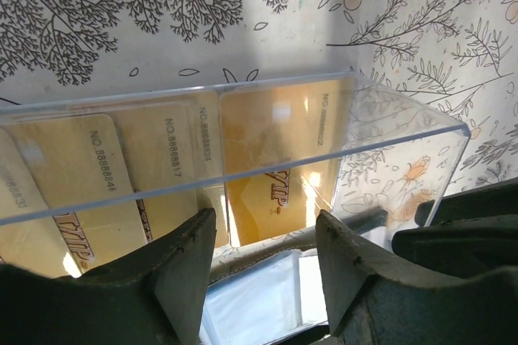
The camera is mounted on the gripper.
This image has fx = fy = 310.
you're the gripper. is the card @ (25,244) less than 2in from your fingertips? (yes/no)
No
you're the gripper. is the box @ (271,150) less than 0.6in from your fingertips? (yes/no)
No
